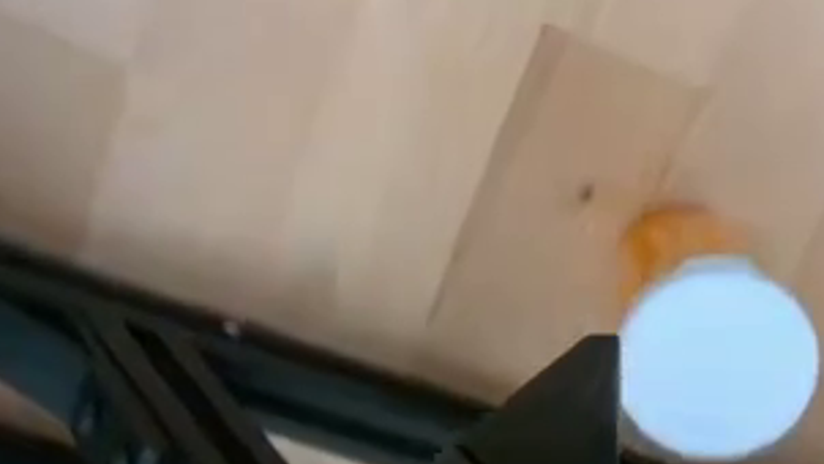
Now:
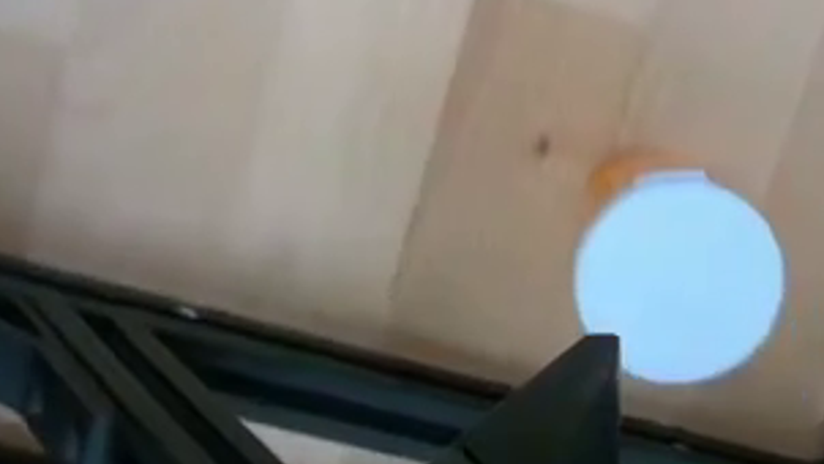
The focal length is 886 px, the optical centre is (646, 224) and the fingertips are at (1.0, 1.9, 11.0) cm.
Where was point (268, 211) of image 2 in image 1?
[313, 235]
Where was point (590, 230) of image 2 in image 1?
[632, 307]
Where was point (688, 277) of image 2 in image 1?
[723, 358]
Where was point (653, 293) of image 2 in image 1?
[687, 371]
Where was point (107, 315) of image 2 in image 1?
[153, 330]
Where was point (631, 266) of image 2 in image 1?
[669, 344]
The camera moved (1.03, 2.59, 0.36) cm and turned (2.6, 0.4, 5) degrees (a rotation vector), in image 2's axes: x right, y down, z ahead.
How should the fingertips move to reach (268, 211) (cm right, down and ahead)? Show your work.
In image 1: (313, 235)
Lens distortion: small
With the camera's turn undone = (313, 235) rotated by (-2.6, -0.4, -5) degrees = (309, 305)
Parallax in y = 305 - 211 = 94 px
Pixels from centre = 305 - 224 = 81 px
Depth = (focal length * move down - pixels from centre * move ahead) / parallax = (886 * 2.59 - 81 * 0.36) / 94 = (2294.74 - 29.16) / 94 = 2265.58 / 94 = 24.1 cm
Right of the camera = (x - centre x) * depth / focal length = (268 - 646) * 24.1 / 886 = -10.3 cm
Down from the camera = (y - centre y) * depth / focal length = (211 - 224) * 24.1 / 886 = -0.4 cm
From the fingertips = (right, down, depth) - fingertips = (-10.3, -0.4, 24.1) - (1.0, 1.9, 11.0) = (-11.3, -2.3, 13.1) cm
Between the fingers? no
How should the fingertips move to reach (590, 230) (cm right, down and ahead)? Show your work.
In image 1: (632, 307)
Lens distortion: small
With the camera's turn undone = (632, 307) rotated by (-2.6, -0.4, -5) degrees = (635, 349)
Parallax in y = 349 - 230 = 119 px
Pixels from centre = 349 - 224 = 125 px
Depth = (focal length * move down - pixels from centre * move ahead) / parallax = (886 * 2.59 - 125 * 0.36) / 119 = (2294.74 - 45) / 119 = 2249.74 / 119 = 18.9 cm
Right of the camera = (x - centre x) * depth / focal length = (590 - 646) * 18.9 / 886 = -1.2 cm
Down from the camera = (y - centre y) * depth / focal length = (230 - 224) * 18.9 / 886 = 0.1 cm
From the fingertips = (right, down, depth) - fingertips = (-1.2, 0.1, 18.9) - (1.0, 1.9, 11.0) = (-2.2, -1.8, 7.9) cm
Between the fingers? no
